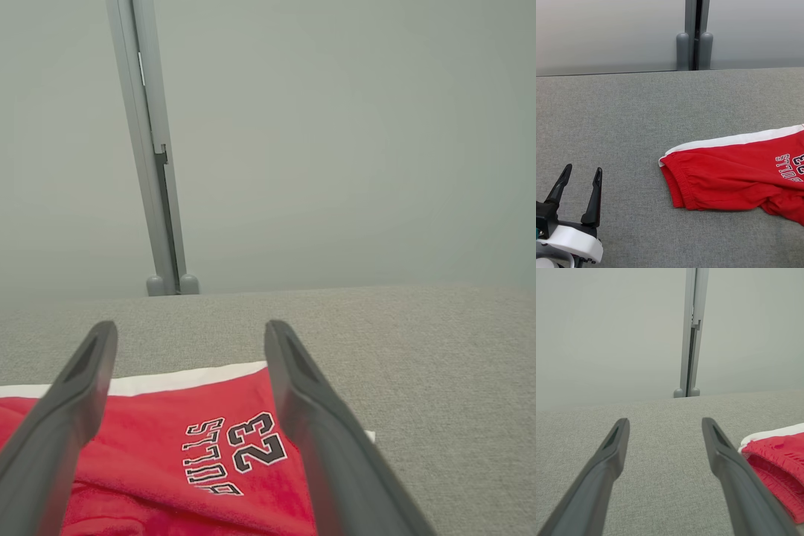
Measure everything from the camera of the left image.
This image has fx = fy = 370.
Operator: Which one is deeper in the image, the point at (6, 354) or the point at (71, 216)? Answer in a sentence.
Robot: The point at (71, 216) is further.
Operator: The point at (383, 349) is how far from the camera? Report lengths in millimeters. Tell me briefly.
Robot: 347 mm from the camera.
Operator: Depth-wise, the point at (418, 119) or the point at (473, 276): which comes first? Answer in a sentence.
Robot: Pretty sure it's the point at (418, 119).
Operator: From this vantage point, how far off is the point at (58, 219)? Report lengths in millimeters. Tell me briefly.
Robot: 688 mm from the camera.
Operator: Measure the straight-line distance from the point at (71, 216) to the point at (383, 349). Report lengths in millimeters. Tell me briefly.
Robot: Straight line: 627 mm.
Operator: Camera distance of the point at (415, 240)? Report lengths in millimeters. Answer in a sentence.
Robot: I'd say 773 mm.
Operator: How distant is the point at (6, 354) from the point at (418, 119)? Report lengths in millimeters. Tell me briefly.
Robot: Roughly 689 mm.
